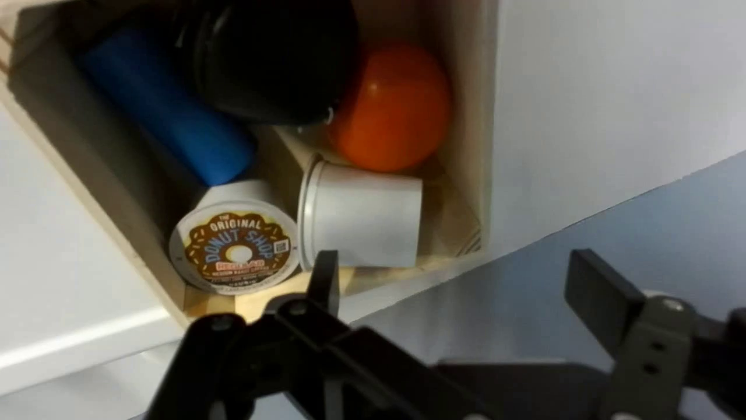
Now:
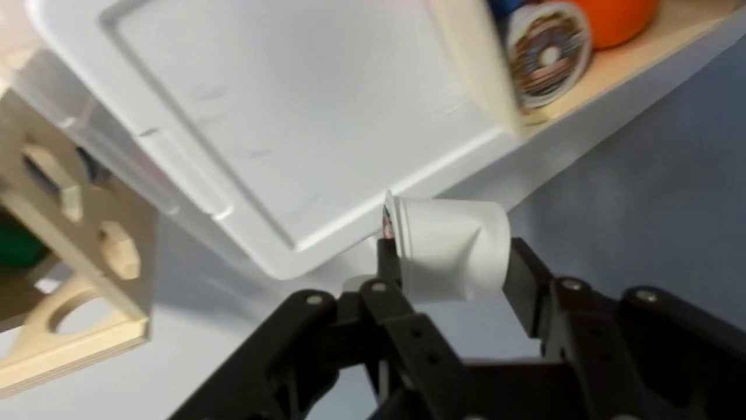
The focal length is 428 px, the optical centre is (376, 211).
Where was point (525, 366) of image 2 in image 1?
on the gripper
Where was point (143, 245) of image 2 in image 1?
out of view
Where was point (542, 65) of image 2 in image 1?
[229, 260]
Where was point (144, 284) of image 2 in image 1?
out of view
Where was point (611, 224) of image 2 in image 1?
hidden
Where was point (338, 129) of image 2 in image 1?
out of view
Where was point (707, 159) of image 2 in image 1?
[500, 335]
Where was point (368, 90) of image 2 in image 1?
[37, 217]
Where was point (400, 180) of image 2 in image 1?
[84, 321]
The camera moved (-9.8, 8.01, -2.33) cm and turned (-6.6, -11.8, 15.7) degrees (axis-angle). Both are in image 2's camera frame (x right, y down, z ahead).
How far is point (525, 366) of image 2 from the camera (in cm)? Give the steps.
In image 1: it moves with the camera, so can't triangulate
Estimated depth ≈ 9.5 cm
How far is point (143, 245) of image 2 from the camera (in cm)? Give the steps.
In image 1: out of view, so can't triangulate
Estimated depth ≈ 29.2 cm
